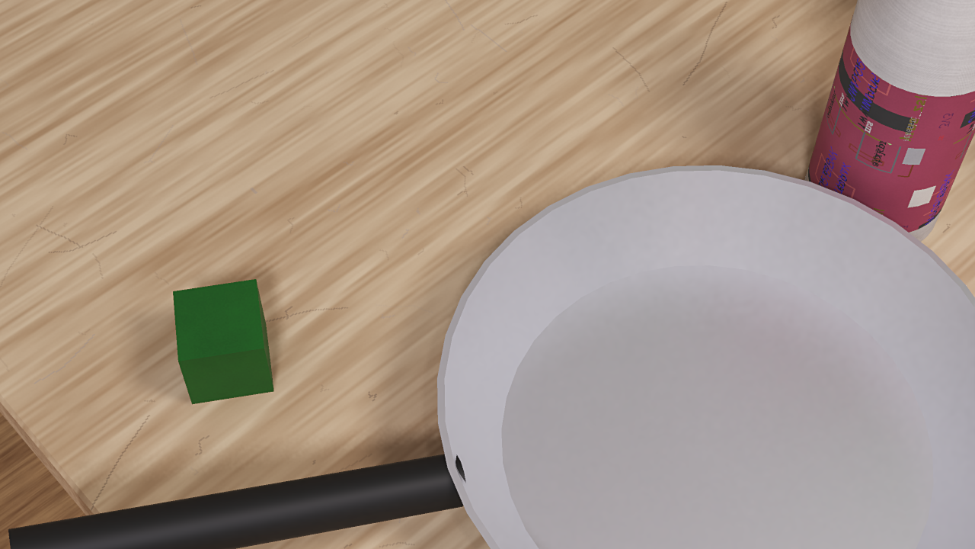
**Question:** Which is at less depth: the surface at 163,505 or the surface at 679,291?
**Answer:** the surface at 163,505

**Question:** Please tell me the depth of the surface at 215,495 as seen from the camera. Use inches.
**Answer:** roughly 21.8 in

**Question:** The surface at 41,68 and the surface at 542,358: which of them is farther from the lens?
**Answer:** the surface at 41,68

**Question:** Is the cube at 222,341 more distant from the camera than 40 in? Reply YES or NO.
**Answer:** NO

